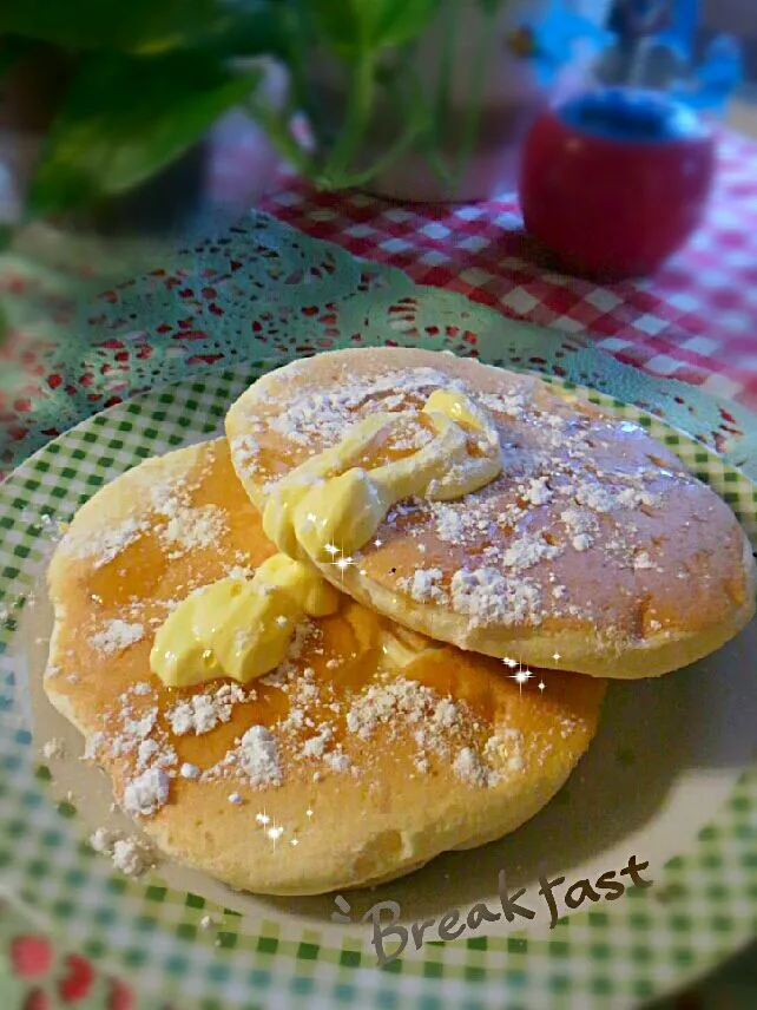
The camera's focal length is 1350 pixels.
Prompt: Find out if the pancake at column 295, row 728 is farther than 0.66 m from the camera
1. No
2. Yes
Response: 1. No

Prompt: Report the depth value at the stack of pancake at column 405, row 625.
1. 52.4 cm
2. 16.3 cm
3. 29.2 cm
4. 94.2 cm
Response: 3. 29.2 cm

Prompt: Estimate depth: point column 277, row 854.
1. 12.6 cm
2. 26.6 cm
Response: 2. 26.6 cm

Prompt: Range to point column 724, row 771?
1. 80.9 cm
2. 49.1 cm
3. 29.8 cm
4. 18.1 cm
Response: 3. 29.8 cm

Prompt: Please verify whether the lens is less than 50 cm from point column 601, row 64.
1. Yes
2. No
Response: 1. Yes

